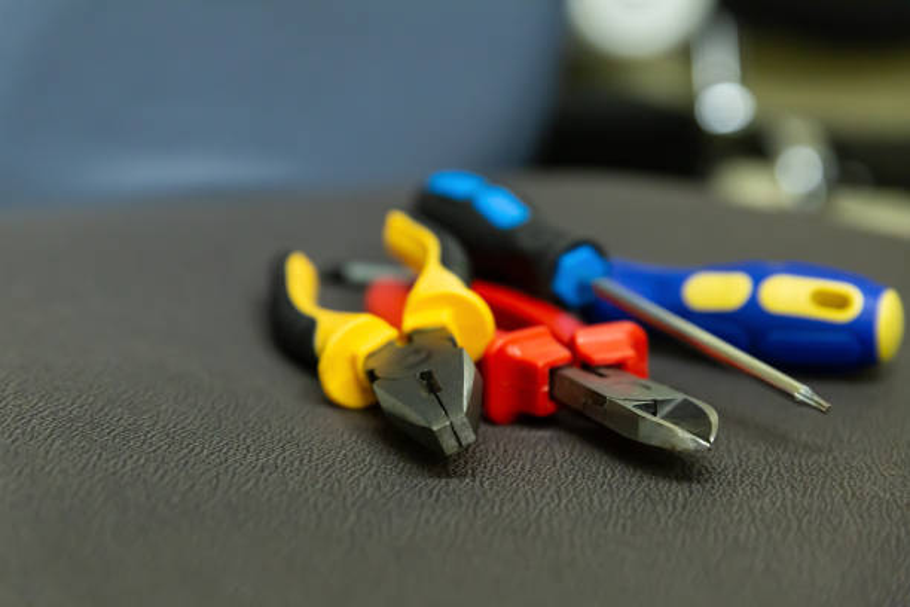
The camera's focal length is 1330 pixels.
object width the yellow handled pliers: 5.9 cm.
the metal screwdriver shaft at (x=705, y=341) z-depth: 33.1 cm.
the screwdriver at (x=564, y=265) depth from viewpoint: 35.8 cm.
